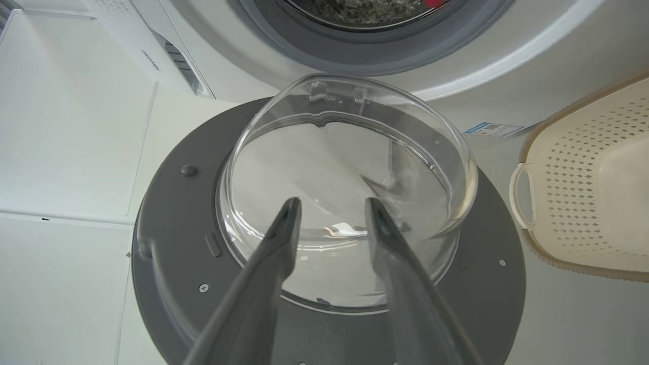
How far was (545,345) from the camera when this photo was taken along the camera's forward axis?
17.76 inches

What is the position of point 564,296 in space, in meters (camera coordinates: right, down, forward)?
(0.443, 0.213, 0.441)

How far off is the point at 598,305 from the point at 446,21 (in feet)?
1.676

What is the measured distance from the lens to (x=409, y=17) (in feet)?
1.081

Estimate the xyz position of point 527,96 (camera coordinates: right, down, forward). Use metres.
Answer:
(0.316, -0.133, 0.381)

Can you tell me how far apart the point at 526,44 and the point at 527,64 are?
3.0cm

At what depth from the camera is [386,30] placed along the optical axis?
13.20 inches

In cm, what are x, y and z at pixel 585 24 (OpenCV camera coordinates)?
(28.5, -17.1, 25.4)

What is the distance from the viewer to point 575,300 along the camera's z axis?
422mm

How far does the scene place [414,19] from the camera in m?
0.326

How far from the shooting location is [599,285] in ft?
1.276

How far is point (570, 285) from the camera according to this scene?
0.435 m

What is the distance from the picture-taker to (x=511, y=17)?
10.74 inches

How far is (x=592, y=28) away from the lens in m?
0.253
